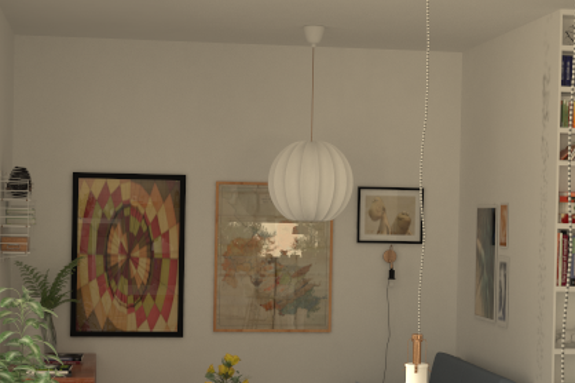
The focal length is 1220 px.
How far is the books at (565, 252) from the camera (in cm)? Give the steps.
Edge pixels: (565, 230), (564, 281)
Actual size ~ 29.3 cm
Apparent size = sqrt((565 - 564)**2 + (281 - 230)**2) = 51 px
Distance from the camera = focal length * actual size / apparent size = 1220 * 29.3 / 51 = 700.9 cm
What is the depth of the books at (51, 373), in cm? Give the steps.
Edge pixels: (26, 373), (72, 374)
Actual size ~ 27.3 cm
Apparent size = sqrt((72 - 26)**2 + (374 - 373)**2) = 46 px
Distance from the camera = focal length * actual size / apparent size = 1220 * 27.3 / 46 = 724.0 cm
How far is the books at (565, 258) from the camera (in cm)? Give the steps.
Edge pixels: (565, 232), (564, 286)
Actual size ~ 31.1 cm
Apparent size = sqrt((565 - 564)**2 + (286 - 232)**2) = 54 px
Distance from the camera = focal length * actual size / apparent size = 1220 * 31.1 / 54 = 702.6 cm
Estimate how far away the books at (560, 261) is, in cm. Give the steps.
Edge pixels: (560, 231), (561, 285)
Actual size ~ 31.6 cm
Apparent size = sqrt((561 - 560)**2 + (285 - 231)**2) = 54 px
Distance from the camera = focal length * actual size / apparent size = 1220 * 31.6 / 54 = 713.9 cm
